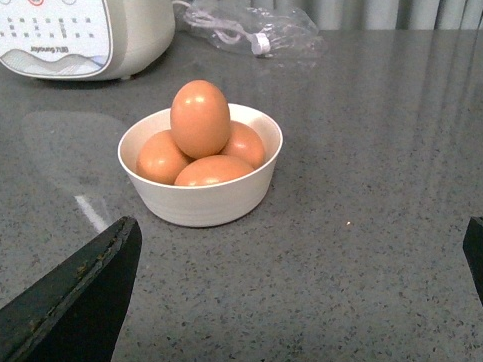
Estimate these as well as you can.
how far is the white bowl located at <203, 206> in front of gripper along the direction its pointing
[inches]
4.8in.
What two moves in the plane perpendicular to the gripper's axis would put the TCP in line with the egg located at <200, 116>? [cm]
5.1cm to the left; 5.2cm down.
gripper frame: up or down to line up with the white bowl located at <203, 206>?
Down.
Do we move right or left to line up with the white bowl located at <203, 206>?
Left.
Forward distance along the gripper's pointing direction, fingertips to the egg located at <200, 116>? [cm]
16.4cm.
